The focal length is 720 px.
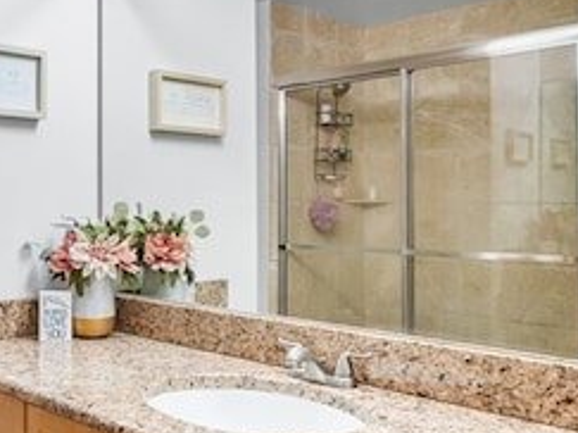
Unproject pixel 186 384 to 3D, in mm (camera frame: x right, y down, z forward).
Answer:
(-229, 367, 1562)

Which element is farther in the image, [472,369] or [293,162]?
[293,162]

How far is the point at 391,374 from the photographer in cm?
158

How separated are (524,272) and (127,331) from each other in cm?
109

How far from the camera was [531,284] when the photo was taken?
58.4 inches

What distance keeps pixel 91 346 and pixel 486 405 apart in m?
0.96

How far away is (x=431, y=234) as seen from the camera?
1616 mm

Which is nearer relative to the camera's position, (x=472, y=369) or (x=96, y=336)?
(x=472, y=369)

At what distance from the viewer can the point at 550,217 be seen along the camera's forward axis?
1.46m

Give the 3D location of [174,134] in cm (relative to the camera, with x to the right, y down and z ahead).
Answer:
(-34, -24, 207)

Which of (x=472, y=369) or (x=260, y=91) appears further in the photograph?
(x=260, y=91)

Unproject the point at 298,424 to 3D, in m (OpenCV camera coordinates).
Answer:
(0.01, 0.42, 1.49)

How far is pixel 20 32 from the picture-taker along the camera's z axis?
193cm

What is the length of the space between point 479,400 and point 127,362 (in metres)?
0.76

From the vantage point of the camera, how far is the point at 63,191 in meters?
2.06

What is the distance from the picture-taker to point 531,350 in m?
1.45

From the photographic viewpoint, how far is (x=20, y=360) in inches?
64.0

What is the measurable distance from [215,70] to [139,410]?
3.46 ft

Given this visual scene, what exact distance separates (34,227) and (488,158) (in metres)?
1.20

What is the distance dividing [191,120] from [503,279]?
0.95 meters

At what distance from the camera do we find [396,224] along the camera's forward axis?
1671mm
